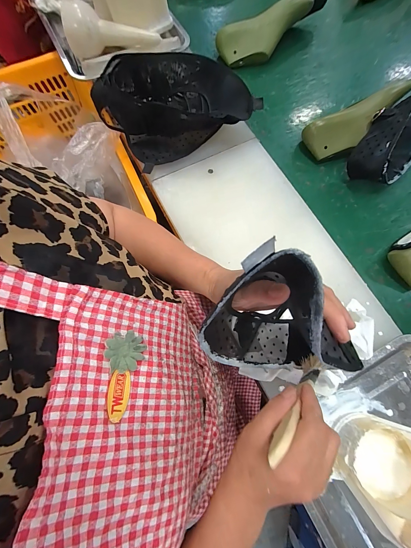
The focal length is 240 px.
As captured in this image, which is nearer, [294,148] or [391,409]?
[391,409]

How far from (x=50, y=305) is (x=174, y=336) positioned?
0.406 ft

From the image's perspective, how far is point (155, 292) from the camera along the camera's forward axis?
274mm

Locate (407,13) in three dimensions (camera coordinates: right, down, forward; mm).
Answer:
(668, -856, 797)

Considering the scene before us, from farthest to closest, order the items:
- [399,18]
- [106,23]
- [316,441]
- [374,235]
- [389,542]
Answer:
1. [399,18]
2. [106,23]
3. [374,235]
4. [389,542]
5. [316,441]

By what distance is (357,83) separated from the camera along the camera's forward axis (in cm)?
64.2

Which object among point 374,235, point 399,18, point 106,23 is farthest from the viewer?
point 399,18

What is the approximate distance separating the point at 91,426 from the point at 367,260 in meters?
0.53

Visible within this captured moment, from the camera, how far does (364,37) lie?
0.71m

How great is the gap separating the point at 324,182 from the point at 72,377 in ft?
1.93

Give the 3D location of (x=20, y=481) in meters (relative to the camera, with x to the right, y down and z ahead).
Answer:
(-0.114, 0.129, 0.151)

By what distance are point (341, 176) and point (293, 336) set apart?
415mm

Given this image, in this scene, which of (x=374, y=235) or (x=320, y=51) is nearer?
(x=374, y=235)

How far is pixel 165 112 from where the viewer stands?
0.47 metres

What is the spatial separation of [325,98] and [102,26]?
55.3cm

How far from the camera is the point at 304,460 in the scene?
0.19 m

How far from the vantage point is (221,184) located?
49.8 cm

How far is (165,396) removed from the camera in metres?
0.23

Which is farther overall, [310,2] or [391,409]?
[310,2]

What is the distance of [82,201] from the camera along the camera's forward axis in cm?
28.8

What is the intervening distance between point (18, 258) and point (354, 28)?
3.507 ft

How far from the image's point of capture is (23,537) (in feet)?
0.44

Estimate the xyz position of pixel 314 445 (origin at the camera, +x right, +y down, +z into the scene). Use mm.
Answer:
(96, 151, 201)
